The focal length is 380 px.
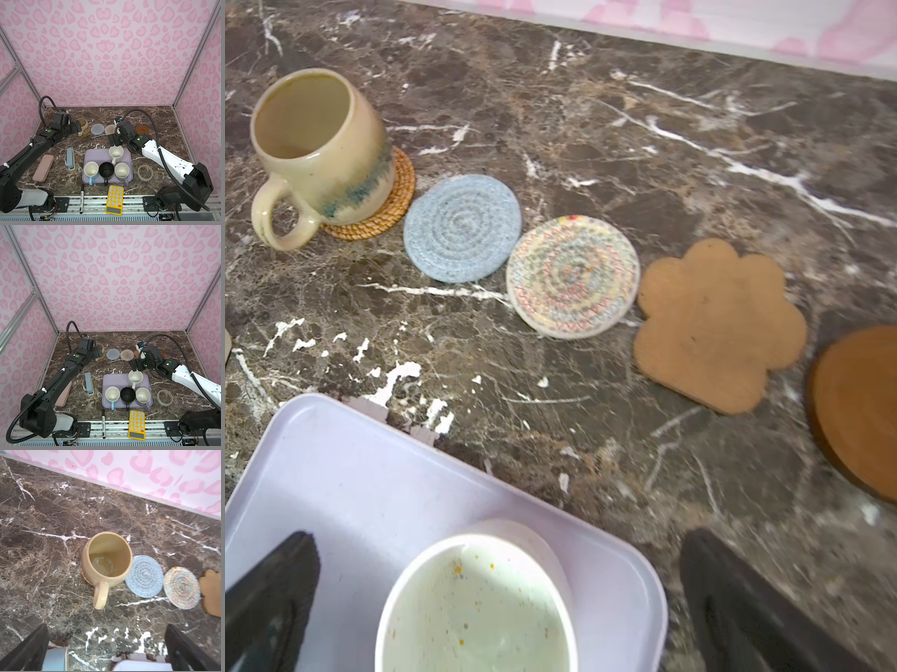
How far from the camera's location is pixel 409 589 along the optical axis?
0.172 metres

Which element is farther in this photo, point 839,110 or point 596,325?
point 839,110

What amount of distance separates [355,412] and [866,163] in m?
0.452

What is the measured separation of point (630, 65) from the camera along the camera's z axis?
395 millimetres

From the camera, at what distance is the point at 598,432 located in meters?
0.284

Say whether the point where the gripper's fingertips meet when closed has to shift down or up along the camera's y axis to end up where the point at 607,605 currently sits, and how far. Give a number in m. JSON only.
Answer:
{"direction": "down", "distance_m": 0.109}

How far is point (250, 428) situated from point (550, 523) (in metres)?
0.255

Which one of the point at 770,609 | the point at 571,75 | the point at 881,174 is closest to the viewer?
the point at 770,609

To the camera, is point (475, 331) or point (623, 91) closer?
point (475, 331)

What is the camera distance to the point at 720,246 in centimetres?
32.4

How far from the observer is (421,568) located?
172mm

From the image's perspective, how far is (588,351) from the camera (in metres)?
0.303

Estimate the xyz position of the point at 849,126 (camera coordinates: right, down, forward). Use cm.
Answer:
(23.9, -16.7, 36.8)

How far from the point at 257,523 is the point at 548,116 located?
41.8 cm

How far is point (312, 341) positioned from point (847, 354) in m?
0.409

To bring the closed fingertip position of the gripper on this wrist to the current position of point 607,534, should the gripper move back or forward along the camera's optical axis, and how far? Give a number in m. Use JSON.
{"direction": "forward", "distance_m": 0.159}

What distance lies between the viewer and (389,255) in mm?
327

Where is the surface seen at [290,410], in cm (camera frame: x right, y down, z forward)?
(-21.8, 5.7, 27.2)

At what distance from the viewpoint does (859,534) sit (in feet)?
0.887

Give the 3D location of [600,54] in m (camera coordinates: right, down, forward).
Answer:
(0.036, -0.271, 0.400)

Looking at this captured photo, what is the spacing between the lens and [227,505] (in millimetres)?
244

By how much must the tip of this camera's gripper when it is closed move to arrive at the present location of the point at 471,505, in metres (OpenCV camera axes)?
(-0.047, 0.063, 0.169)

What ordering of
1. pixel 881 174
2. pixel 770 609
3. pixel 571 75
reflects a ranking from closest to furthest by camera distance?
pixel 770 609, pixel 881 174, pixel 571 75

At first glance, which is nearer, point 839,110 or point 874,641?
point 874,641

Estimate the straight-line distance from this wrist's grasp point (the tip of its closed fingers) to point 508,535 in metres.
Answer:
0.110

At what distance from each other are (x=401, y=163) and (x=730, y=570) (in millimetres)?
390

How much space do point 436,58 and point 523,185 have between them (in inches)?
7.71
